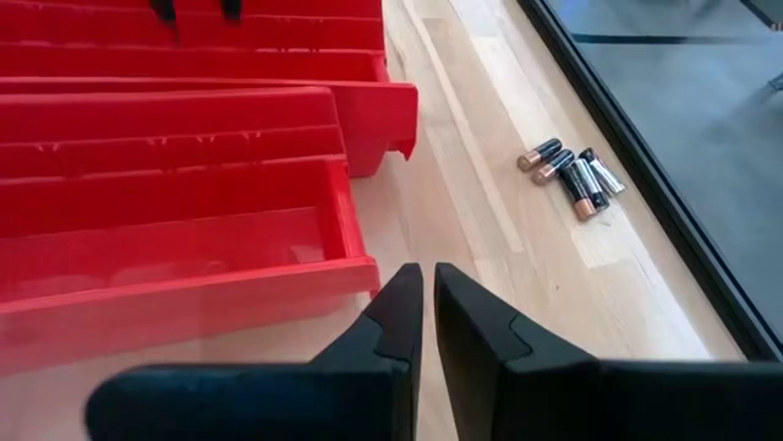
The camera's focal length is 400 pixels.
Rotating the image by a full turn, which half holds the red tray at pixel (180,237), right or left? Left
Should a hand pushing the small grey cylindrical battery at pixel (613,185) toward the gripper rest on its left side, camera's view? No
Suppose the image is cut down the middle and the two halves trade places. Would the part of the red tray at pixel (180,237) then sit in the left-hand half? No
